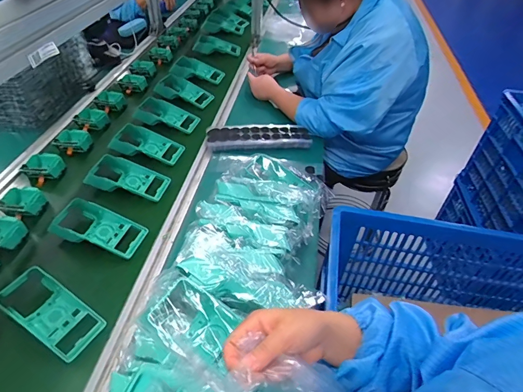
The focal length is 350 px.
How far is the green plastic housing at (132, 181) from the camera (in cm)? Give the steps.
Edge pixels: (92, 167), (165, 191)
Physical size: about 18.3 cm
Size in the image = sqrt((165 - 92)^2 + (191 - 167)^2) = 77 px
Depth = focal length * physical size / size in the image = 350 * 18.3 / 77 = 83.2 cm
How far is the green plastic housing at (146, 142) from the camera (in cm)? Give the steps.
Edge pixels: (113, 136), (182, 154)
Physical size: about 18.7 cm
Size in the image = sqrt((182 - 113)^2 + (154 - 136)^2) = 71 px
Depth = focal length * physical size / size in the image = 350 * 18.7 / 71 = 92.2 cm
